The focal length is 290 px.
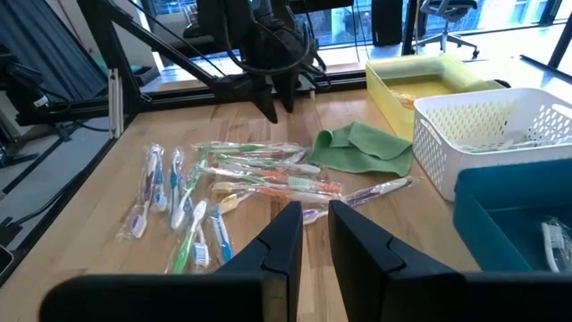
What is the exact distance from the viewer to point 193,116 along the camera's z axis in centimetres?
63.7

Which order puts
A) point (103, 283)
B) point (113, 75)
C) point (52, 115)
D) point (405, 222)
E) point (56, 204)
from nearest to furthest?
point (103, 283) < point (405, 222) < point (56, 204) < point (113, 75) < point (52, 115)

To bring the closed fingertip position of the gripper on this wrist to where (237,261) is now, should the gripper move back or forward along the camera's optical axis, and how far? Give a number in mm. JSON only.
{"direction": "back", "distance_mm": 47}

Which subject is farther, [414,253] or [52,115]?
[52,115]

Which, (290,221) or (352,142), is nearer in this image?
(290,221)

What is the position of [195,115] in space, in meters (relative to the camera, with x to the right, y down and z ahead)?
(-0.214, -0.099, 0.640)

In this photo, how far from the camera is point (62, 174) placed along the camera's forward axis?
6.765 feet

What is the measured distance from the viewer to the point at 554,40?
10.341 feet

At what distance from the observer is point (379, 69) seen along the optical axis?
66.4 cm

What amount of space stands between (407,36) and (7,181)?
3319 mm

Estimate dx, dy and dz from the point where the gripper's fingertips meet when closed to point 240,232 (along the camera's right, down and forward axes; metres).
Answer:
(-0.075, 0.072, 0.258)

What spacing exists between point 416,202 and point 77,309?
39.7cm

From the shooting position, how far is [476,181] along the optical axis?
0.33 meters

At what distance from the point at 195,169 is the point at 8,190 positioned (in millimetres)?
2255

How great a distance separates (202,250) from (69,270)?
0.16 meters

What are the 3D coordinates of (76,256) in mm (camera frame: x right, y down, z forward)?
(-269, 119, 357)

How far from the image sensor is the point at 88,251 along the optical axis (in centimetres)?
36.1

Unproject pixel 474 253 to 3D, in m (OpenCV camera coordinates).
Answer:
(0.196, 0.100, 0.308)

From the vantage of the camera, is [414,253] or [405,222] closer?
[414,253]

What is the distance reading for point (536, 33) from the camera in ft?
11.13

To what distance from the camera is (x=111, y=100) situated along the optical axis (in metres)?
0.61

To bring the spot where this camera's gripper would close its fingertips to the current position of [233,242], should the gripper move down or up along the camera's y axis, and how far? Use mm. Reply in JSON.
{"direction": "down", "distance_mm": 82}

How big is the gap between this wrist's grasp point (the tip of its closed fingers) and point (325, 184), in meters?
0.32

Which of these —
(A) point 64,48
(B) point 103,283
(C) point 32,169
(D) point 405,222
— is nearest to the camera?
(B) point 103,283

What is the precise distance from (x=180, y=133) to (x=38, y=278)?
0.32 meters

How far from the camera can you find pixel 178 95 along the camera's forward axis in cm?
70.5

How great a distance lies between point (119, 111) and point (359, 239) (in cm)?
67.2
